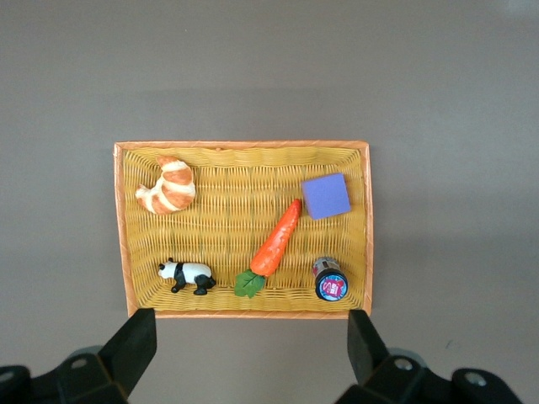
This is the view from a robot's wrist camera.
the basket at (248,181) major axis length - 40 cm
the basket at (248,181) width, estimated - 28 cm
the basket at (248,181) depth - 56 cm
